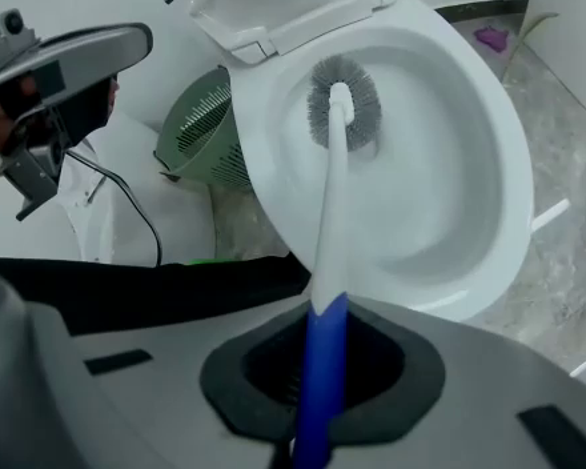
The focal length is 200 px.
whether the surface at x=396, y=169 is farther from the viewer than the white toilet bowl located at x=492, y=199
=> yes
Given 300 mm, is the green waste basket located at x=204, y=131 nearer the camera than that?
=> no
Work out how far the surface at x=416, y=183 is from the camera's viewpoint. Answer in millimeters. Use a full sentence.
=> The estimated depth of the surface at x=416, y=183 from the camera is 304 mm.
am i right that the surface at x=421, y=285 is further from camera than the surface at x=417, y=67
=> no
